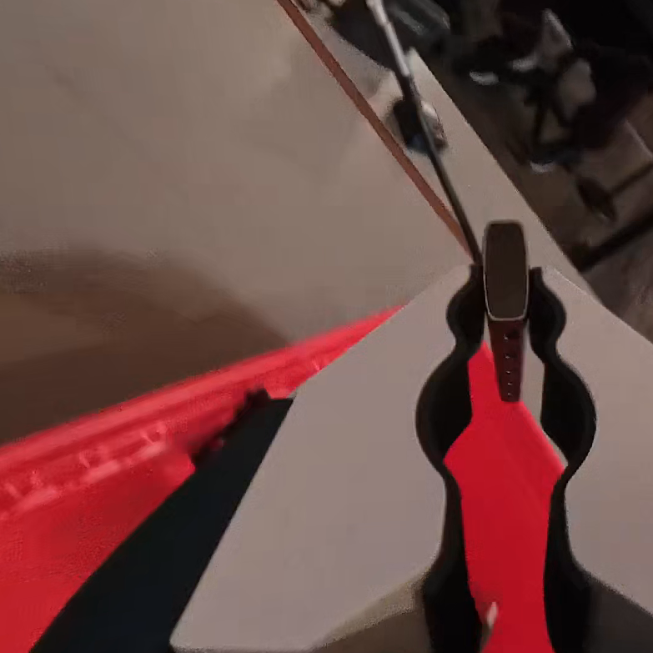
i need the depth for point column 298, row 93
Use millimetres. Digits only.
598
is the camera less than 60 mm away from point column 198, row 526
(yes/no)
No
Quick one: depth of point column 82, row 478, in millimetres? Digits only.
291
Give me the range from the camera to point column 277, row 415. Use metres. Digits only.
0.098
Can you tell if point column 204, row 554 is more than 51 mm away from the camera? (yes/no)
Yes
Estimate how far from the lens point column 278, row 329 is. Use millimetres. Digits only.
457
